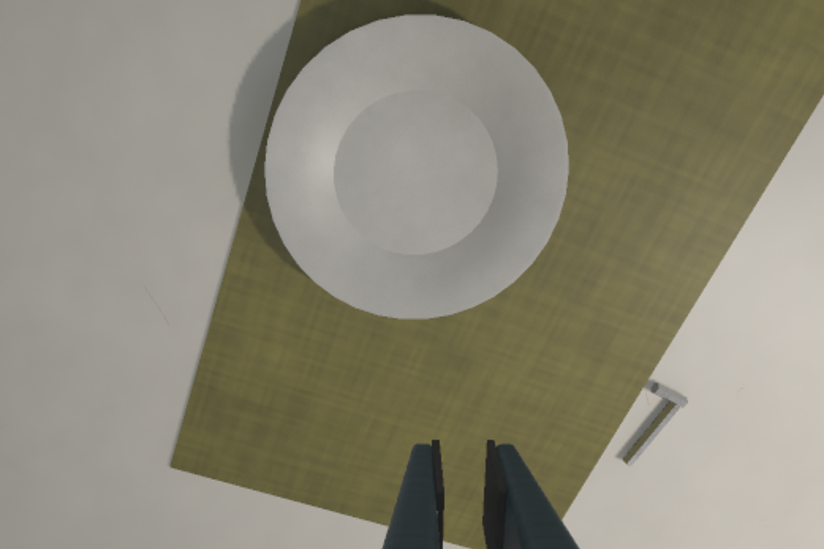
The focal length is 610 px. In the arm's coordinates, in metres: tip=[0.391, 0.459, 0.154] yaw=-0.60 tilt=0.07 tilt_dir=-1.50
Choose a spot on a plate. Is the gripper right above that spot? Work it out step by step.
Plate: pixel (416, 166)
Where the gripper would land: (403, 181)
Gap right in the image ≈ 0.007 m
Gap up in the image ≈ 0.007 m
Image right, in the arm's axes = (cos(yaw), sin(yaw)) = (cos(-0.60), sin(-0.60)) = (0.825, -0.565)
Image up, in the arm's axes = (-sin(yaw), cos(yaw)) = (0.565, 0.825)
Move = gap right * image right + gap up * image up = 0.007 * (0.825, -0.565) + 0.007 * (0.565, 0.825) = (0.010, 0.002) m
Goal = tip + move = (0.391, 0.459) + (0.010, 0.002) = (0.401, 0.461) m
Distance to move = sqrt(0.010^2 + 0.002^2) = 0.010 m
Lined up (within 0.02 m)? 0.010 < 0.02, so yes
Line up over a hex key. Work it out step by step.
Hex key: pixel (658, 421)
Where the gripper would land: (403, 181)
Gap right in the image ≈ 0.166 m
Gap up in the image ≈ -0.159 m
Image right, in the arm's axes = (cos(yaw), sin(yaw)) = (cos(-0.60), sin(-0.60)) = (0.825, -0.565)
Image up, in the arm's axes = (-sin(yaw), cos(yaw)) = (0.565, 0.825)
Move = gap right * image right + gap up * image up = 0.166 * (0.825, -0.565) + (-0.159) * (0.565, 0.825) = (0.047, -0.225) m
Goal = tip + move = (0.391, 0.459) + (0.047, -0.225) = (0.438, 0.234) m
Distance to move = sqrt(0.047^2 + (-0.225)^2) = 0.230 m
Already lined up (within 0.02 m)? 0.230 >= 0.02, so no
